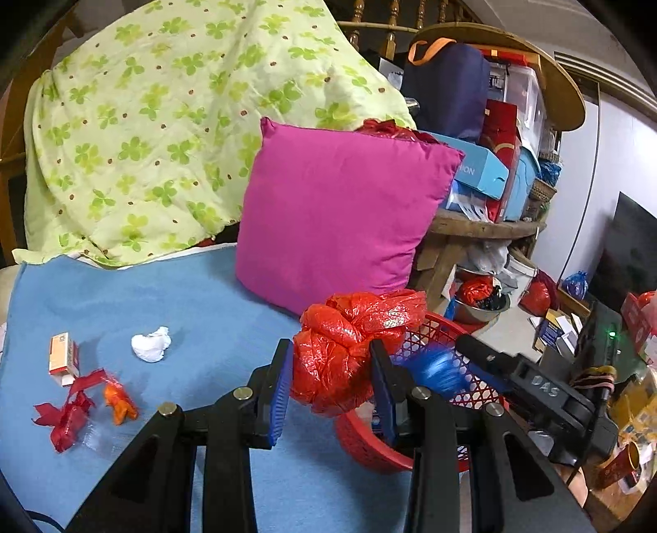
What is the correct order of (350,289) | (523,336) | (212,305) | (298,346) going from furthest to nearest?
(523,336) → (212,305) → (350,289) → (298,346)

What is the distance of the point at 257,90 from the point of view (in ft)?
1.833

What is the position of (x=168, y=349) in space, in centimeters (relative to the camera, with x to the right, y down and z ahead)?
(-27.7, 11.8, 36.4)

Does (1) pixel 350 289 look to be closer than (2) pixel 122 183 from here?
Yes

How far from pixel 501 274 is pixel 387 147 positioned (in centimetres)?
113.9

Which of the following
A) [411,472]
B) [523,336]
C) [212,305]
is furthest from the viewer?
[523,336]

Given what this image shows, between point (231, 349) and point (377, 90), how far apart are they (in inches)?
28.67

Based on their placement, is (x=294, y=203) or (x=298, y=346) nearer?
(x=298, y=346)

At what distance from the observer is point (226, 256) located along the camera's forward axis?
690 millimetres

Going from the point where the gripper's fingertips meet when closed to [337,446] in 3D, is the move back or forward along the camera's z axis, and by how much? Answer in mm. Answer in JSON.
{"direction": "forward", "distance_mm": 158}

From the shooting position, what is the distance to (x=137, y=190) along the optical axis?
663 millimetres

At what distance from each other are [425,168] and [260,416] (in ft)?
1.218

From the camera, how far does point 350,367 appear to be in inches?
4.44

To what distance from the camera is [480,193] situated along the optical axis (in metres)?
0.626

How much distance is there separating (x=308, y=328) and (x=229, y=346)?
330 mm

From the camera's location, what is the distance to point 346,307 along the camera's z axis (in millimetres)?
134

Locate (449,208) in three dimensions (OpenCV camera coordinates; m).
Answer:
(0.298, -0.180, 0.552)

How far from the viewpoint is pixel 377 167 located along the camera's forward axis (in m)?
0.350

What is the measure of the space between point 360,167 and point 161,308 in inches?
18.50

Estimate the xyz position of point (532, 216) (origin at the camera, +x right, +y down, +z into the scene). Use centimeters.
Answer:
(135.6, -43.2, 122.4)

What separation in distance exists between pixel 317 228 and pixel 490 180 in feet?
1.624

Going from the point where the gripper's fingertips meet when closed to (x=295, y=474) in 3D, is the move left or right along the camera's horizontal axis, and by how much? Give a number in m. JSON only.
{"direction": "left", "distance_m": 0.040}

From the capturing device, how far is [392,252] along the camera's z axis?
0.367m

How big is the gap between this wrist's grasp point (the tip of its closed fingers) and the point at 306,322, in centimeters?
1.7

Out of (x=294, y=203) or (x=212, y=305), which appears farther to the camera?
(x=212, y=305)

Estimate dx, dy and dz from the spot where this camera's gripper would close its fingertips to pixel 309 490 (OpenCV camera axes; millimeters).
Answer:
(-22, 219, 98)

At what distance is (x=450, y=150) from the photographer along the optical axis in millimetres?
312
